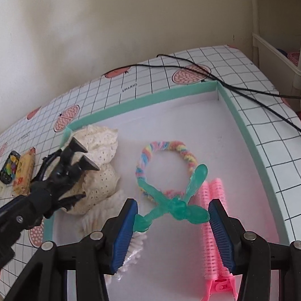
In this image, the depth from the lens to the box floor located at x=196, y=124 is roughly 20.5 cm.
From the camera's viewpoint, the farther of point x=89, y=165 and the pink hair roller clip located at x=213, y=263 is point x=89, y=165.
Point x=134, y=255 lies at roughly 13.7 cm from the camera.
